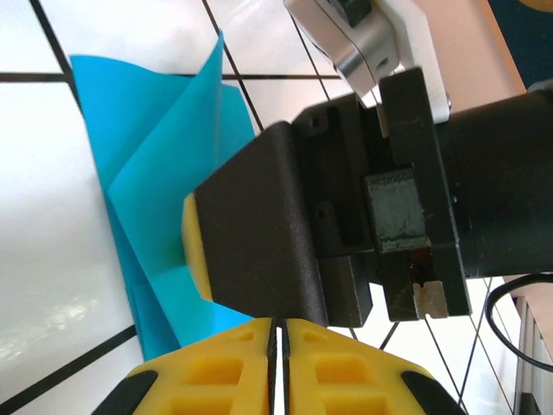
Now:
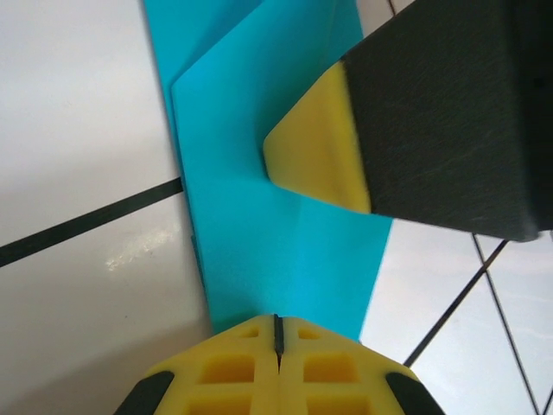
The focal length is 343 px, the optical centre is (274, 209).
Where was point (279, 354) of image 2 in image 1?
on the gripper
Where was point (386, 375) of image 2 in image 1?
on the gripper
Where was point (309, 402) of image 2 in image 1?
on the gripper
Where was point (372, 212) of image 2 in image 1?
moved
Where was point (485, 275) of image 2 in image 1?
hidden
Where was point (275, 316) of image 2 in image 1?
on the gripper
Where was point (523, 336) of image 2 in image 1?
out of view
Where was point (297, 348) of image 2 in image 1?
on the gripper
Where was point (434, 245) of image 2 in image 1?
hidden
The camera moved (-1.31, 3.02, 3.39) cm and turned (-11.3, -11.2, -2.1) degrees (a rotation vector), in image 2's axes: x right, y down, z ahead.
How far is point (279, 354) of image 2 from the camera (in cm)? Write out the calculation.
In image 1: it moves with the camera, so can't triangulate
Depth by eye: about 7.0 cm
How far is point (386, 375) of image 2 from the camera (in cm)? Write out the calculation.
In image 1: it moves with the camera, so can't triangulate
Depth by eye: about 6.3 cm
